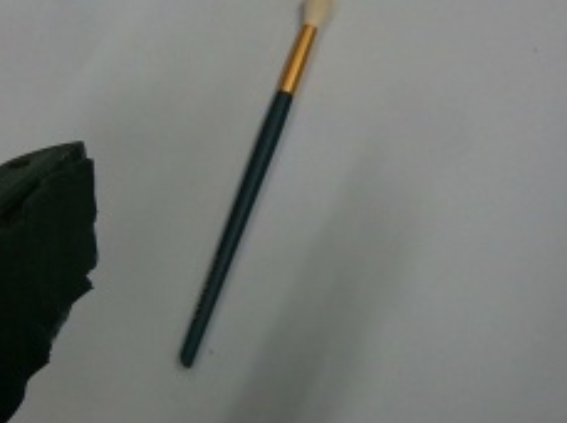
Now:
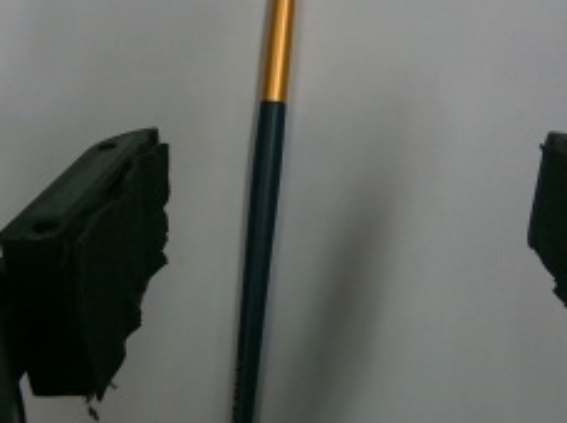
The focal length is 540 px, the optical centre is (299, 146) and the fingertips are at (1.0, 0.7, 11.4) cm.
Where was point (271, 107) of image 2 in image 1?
[282, 96]
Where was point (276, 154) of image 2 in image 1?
[279, 124]
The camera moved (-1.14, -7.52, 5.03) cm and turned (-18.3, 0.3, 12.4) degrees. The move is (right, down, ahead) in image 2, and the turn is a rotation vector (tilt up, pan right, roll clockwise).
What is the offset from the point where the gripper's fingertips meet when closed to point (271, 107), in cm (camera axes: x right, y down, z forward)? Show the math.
In image 1: (282, 96)
Lens distortion: small
Without the rotation = (282, 96) rotated by (18.3, -0.3, -12.4) degrees = (247, -83)
Parallax in y = -83 − 107 = -190 px
Pixels from centre = -83 − 146 = -229 px
Depth = (focal length × move down − pixels from centre × move ahead) / parallax = (540 × (-7.52) − (-229) × 5.03) / (-190) = (-4060.8 − (-1151.87)) / (-190) = -2908.93 / (-190) = 15.3 cm
Right of the camera = (x − centre x) × depth / focal length = (271 − 299) × 15.3 / 540 = -0.8 cm
Down from the camera = (y − centre y) × depth / focal length = (107 − 146) × 15.3 / 540 = -1.1 cm
Offset = (right, down, depth) − fingertips = (-0.8, -1.1, 15.3) − (1.0, 0.7, 11.4) = (-1.8, -1.8, 3.9) cm
Would closing now pinch that exact spot? no
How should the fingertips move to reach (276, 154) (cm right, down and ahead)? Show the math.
In image 1: (279, 124)
Lens distortion: small
Without the rotation = (279, 124) rotated by (18.3, -0.3, -12.4) degrees = (251, -50)
Parallax in y = -50 − 154 = -204 px
Pixels from centre = -50 − 146 = -196 px
Depth = (focal length × move down − pixels from centre × move ahead) / parallax = (540 × (-7.52) − (-196) × 5.03) / (-204) = (-4060.8 − (-985.88)) / (-204) = -3074.92 / (-204) = 15.1 cm
Right of the camera = (x − centre x) × depth / focal length = (276 − 299) × 15.1 / 540 = -0.6 cm
Down from the camera = (y − centre y) × depth / focal length = (154 − 146) × 15.1 / 540 = 0.2 cm
Offset = (right, down, depth) − fingertips = (-0.6, 0.2, 15.1) − (1.0, 0.7, 11.4) = (-1.6, -0.5, 3.7) cm
Would closing now pinch that exact spot? no
